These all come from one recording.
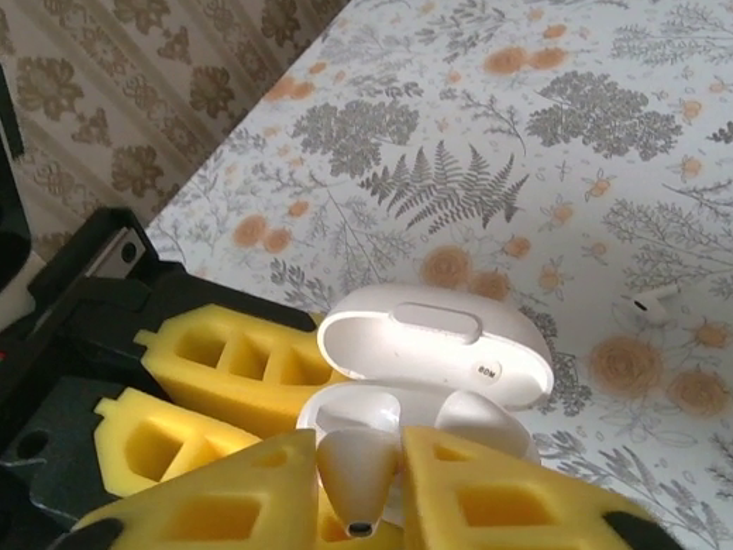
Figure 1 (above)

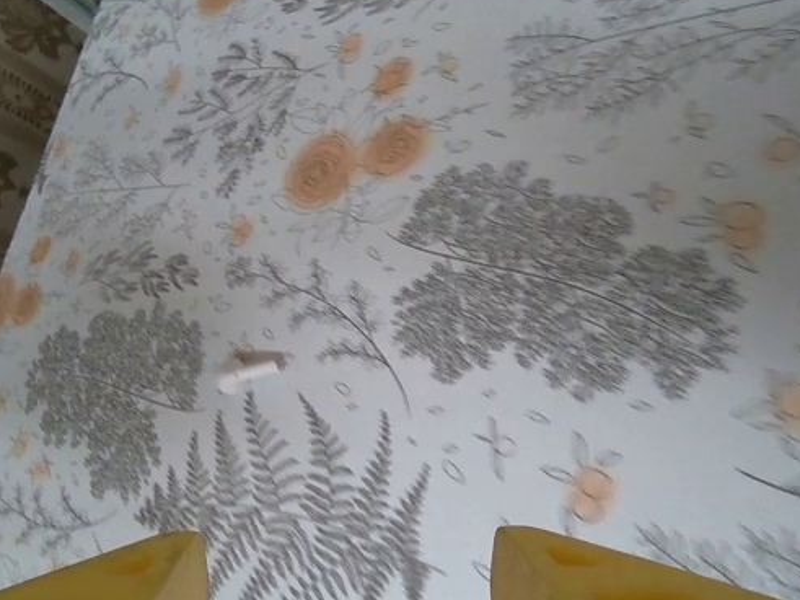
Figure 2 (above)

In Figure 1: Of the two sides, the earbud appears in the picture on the right.
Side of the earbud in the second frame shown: left.
